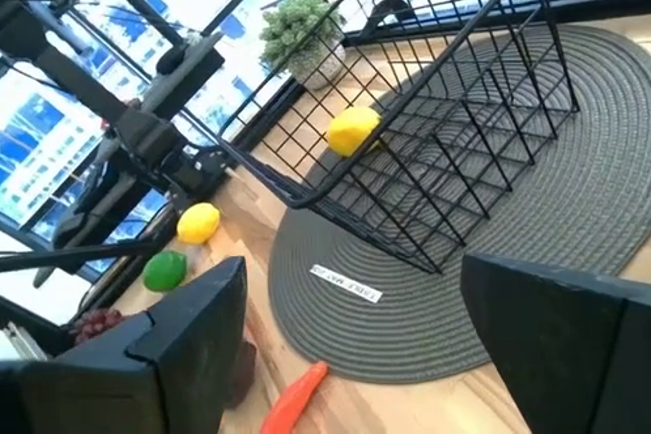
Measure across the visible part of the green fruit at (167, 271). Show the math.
Physical span ≈ 6.3 cm
Opposite edges: (143, 271), (186, 271)
Apparent span = 186 - 143 = 43 px
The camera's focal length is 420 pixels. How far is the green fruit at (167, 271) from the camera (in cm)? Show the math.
Distance from the camera = focal length × physical span / apparent span = 420 × 6.3 / 43 = 61.5 cm
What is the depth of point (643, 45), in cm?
30.6
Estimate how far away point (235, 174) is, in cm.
73.3
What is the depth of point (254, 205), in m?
0.59
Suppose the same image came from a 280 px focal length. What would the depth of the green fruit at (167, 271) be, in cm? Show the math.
Distance from the camera = focal length × physical span / apparent span = 280 × 6.3 / 43 = 41.0 cm
